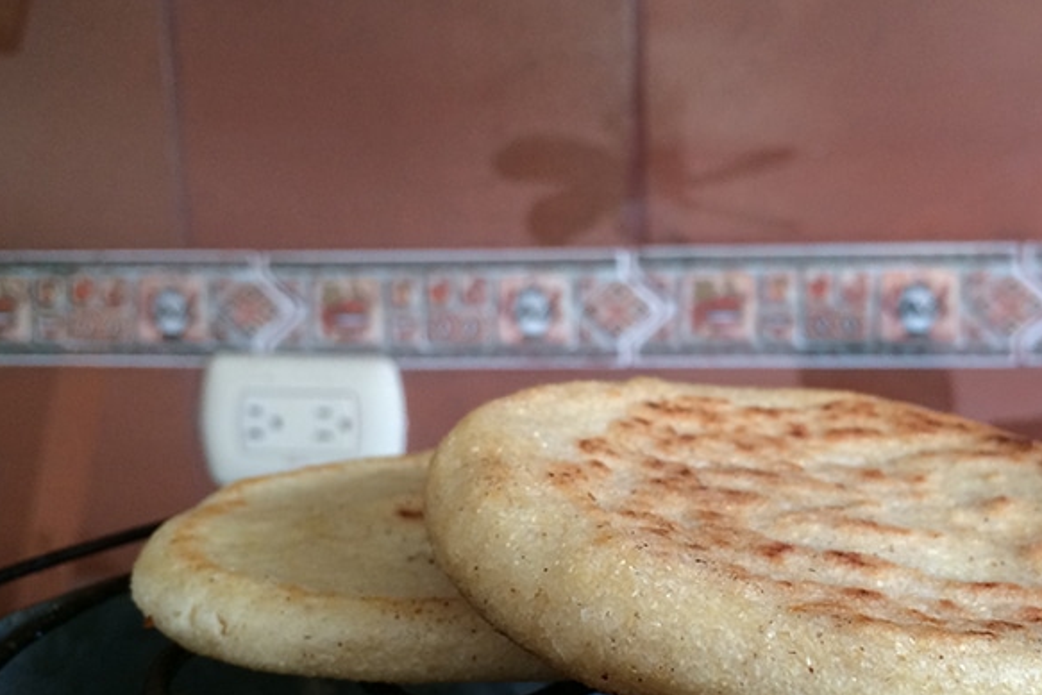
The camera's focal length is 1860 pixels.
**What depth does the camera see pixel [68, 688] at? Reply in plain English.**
Maybe 82.4 centimeters.

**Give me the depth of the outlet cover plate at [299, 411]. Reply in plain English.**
It's roughly 106.5 centimeters from the lens.

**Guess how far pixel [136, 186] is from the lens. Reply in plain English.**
The camera is 108.3 centimeters from pixel [136, 186].

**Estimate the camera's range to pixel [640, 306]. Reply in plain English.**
It's 105.6 centimeters away.

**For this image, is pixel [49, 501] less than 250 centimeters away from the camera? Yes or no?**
Yes.

